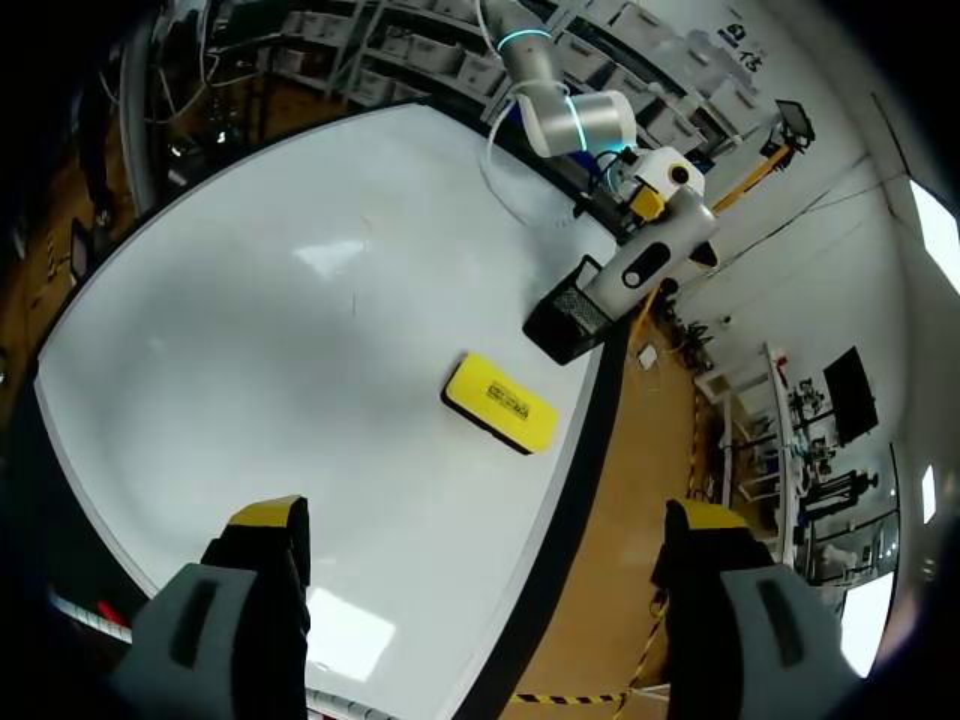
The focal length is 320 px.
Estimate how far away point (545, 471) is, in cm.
30.9
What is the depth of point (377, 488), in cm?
22.9
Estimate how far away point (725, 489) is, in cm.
161.4
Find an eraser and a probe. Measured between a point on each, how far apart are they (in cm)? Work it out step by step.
Eraser: pixel (498, 402), depth ≈ 28.6 cm
Probe: pixel (656, 252), depth ≈ 23.6 cm
Offset across the image ≈ 19.1 cm
Depth offset = 28.6 - 23.6 = 5.0 cm
Total distance = √(offset across the image² + depth offset²) = √(19.1² + 5.0²) = 19.7 cm
